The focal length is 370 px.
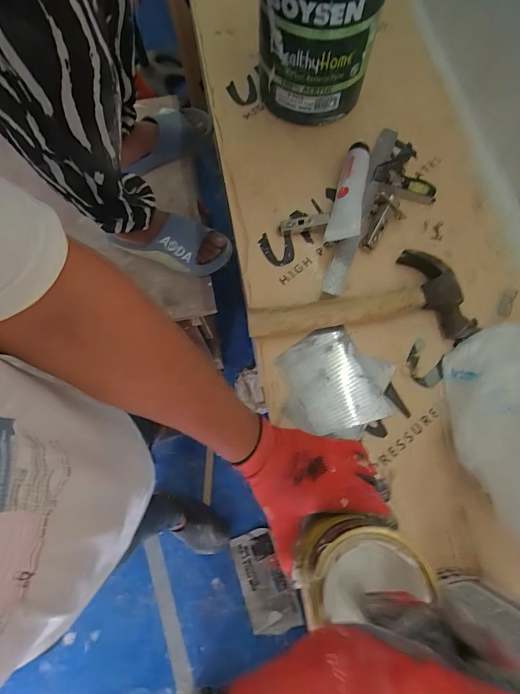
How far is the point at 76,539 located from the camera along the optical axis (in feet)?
1.006

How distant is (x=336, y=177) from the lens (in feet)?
1.847

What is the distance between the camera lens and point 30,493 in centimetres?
24.8

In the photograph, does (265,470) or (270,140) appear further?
(270,140)

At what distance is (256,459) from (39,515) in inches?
8.14

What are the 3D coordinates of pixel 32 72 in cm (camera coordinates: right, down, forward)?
(-20.5, -24.7, 33.5)

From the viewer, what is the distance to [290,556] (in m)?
0.385

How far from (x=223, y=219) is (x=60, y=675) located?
5.806 feet

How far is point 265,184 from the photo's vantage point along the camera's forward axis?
0.589 meters

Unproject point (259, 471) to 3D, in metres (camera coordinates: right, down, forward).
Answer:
(0.000, 0.133, 0.398)

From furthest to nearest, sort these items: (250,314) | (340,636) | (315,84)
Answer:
(315,84)
(250,314)
(340,636)

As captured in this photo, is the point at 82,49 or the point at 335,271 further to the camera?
the point at 335,271

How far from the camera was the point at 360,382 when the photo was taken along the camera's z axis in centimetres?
47.9

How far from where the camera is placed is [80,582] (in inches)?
13.14

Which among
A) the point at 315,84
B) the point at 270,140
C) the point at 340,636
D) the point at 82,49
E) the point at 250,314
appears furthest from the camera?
the point at 270,140

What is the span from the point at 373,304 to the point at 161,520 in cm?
92.7

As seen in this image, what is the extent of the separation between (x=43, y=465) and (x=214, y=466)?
40.69 inches

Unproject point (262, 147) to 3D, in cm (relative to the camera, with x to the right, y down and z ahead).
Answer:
(0.4, -32.3, 60.4)

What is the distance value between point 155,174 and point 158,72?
4.980ft

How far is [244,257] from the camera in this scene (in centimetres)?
54.1

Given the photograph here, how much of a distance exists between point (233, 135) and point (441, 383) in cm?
50.2

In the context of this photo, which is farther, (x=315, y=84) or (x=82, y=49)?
(x=315, y=84)

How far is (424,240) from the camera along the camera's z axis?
1.757 ft
